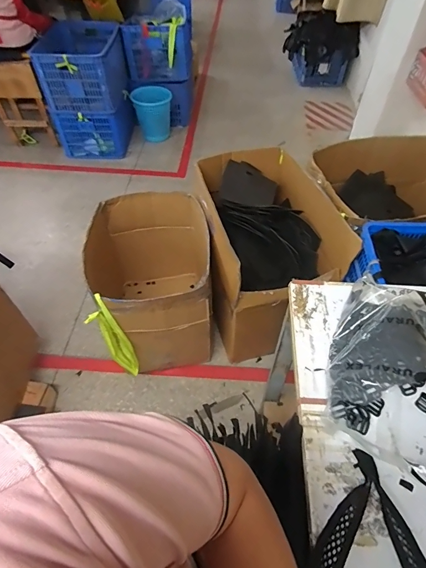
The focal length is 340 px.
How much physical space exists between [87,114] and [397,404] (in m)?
2.11

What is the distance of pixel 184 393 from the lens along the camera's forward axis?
1.30 meters

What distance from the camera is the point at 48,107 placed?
205.6 cm

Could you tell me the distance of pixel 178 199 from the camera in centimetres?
136.3

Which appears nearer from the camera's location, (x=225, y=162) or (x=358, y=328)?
(x=358, y=328)

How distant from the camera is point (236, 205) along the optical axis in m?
1.33

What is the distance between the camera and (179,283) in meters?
1.65

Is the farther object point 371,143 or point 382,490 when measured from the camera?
point 371,143

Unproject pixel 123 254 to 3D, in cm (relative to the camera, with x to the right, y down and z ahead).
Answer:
(-38.9, -12.7, 148.5)

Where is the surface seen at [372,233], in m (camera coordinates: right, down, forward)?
(0.498, -0.159, 1.038)

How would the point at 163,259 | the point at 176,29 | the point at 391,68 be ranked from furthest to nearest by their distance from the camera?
the point at 176,29 > the point at 391,68 > the point at 163,259

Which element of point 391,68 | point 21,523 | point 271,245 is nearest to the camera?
point 21,523

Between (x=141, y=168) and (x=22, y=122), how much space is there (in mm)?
795

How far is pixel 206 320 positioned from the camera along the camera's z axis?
3.718ft

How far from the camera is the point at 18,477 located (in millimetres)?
158

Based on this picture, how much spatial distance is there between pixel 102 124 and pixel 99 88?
7.25 inches

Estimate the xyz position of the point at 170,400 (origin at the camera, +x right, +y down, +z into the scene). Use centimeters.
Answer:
(-16.1, 45.0, 128.6)

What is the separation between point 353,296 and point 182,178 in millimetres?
1697

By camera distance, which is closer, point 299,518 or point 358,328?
point 299,518

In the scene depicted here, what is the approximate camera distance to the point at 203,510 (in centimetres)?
26.6

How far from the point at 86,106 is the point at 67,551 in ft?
7.36

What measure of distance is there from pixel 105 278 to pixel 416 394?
1293mm

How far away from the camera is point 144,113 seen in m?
2.31
